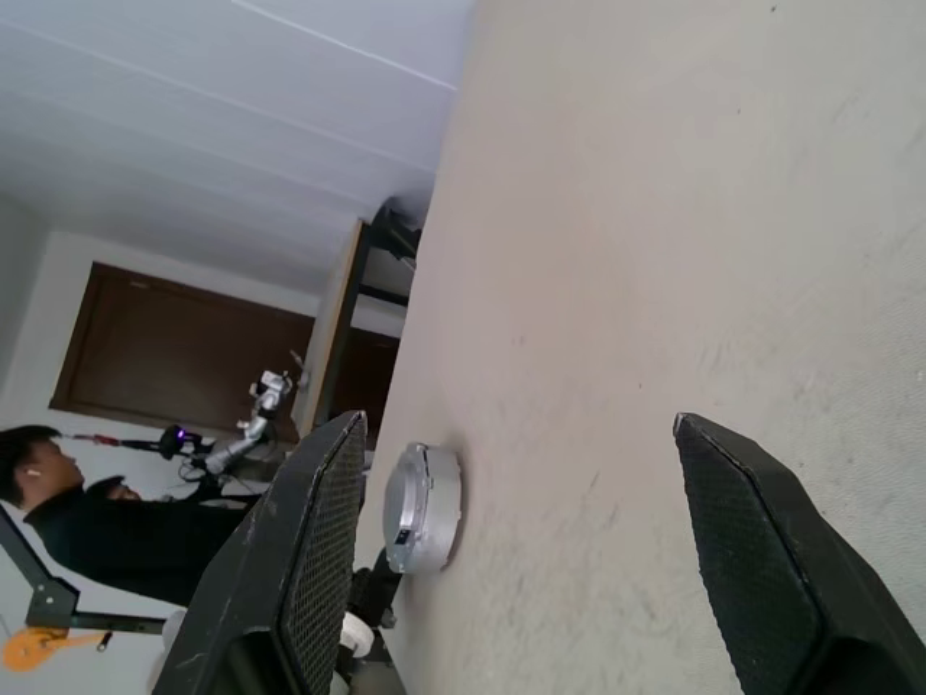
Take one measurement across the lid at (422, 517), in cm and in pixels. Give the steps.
Actual size ~ 8.8 cm
Endpoints: (422, 443), (422, 572)
Apparent size = 572 - 443 = 129 px
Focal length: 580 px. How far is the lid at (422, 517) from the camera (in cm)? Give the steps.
Distance from the camera = focal length * actual size / apparent size = 580 * 8.8 / 129 = 39.6 cm
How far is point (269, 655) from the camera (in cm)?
6.3
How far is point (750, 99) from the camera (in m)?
0.216
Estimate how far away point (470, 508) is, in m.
0.366
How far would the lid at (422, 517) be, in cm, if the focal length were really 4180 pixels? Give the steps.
Distance from the camera = focal length * actual size / apparent size = 4180 * 8.8 / 129 = 285.1 cm
